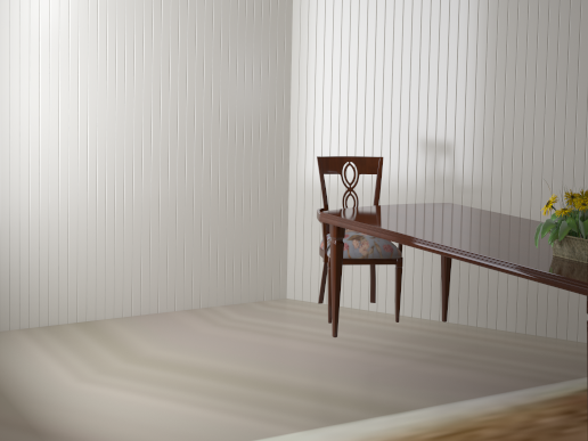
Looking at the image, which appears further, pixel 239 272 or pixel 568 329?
pixel 239 272

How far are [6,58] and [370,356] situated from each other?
7.70ft

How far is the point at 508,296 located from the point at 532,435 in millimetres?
1539

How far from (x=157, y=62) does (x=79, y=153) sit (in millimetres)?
662

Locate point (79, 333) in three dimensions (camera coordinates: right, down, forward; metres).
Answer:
(-1.11, 0.58, 5.22)

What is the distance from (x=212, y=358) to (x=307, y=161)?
152 centimetres

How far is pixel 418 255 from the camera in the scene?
224 inches

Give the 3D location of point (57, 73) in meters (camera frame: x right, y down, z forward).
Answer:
(-1.23, -0.76, 5.14)

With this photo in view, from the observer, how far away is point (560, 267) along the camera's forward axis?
11.2ft

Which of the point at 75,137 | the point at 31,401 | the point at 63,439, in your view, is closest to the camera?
the point at 63,439

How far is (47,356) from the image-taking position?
482 cm

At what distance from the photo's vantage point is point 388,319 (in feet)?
18.6

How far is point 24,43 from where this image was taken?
5.03m

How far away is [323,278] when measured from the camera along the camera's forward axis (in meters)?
5.09

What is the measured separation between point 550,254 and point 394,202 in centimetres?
212

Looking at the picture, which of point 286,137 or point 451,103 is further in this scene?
point 286,137

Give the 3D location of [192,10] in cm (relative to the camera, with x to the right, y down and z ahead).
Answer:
(-56, -116, 549)

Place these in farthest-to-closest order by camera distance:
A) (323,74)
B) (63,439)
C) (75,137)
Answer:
(323,74), (75,137), (63,439)

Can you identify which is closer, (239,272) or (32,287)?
(32,287)

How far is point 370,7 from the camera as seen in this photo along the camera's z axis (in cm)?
560

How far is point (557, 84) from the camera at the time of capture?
17.1ft

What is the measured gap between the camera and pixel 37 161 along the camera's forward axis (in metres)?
5.16

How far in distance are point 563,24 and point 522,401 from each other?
1958 millimetres
